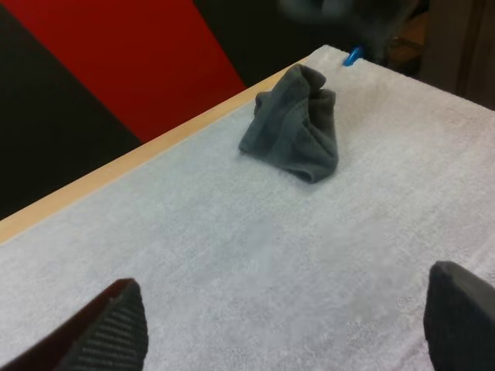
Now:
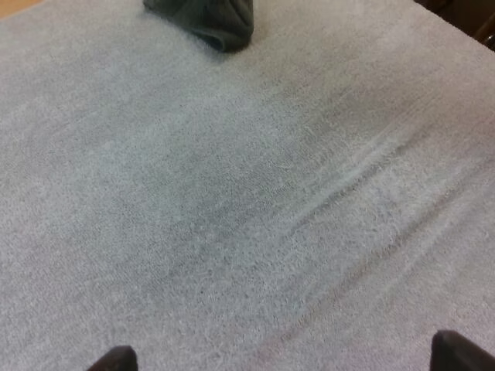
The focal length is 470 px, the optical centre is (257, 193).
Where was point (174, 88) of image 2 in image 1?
[271, 222]
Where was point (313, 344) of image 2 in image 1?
out of view
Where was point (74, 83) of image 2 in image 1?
[184, 226]
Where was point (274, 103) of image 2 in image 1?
[366, 227]
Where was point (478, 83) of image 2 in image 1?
out of view
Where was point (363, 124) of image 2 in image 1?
[461, 241]
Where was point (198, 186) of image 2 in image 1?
[301, 318]
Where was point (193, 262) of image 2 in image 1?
out of view
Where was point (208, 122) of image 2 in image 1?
[305, 252]
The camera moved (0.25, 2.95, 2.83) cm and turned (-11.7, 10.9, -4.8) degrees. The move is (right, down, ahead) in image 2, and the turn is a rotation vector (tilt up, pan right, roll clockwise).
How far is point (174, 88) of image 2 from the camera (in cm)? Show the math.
In image 1: (271, 222)
Lens distortion: small
With the camera's turn undone = (271, 222) rotated by (11.7, -10.9, 4.8) degrees = (182, 122)
Parallax in y = 122 − 88 = 34 px
Pixels from centre = 122 − 193 = -71 px
Depth = (focal length × move down − pixels from centre × move ahead) ÷ parallax = (470 × 2.95 − (-71) × 2.83) ÷ 34 = (1386.5 − (-200.93)) ÷ 34 = 1587.43 ÷ 34 = 46.7 cm
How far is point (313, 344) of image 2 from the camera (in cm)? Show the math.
In image 1: out of view, so can't triangulate
Depth by eye ≈ 34.6 cm
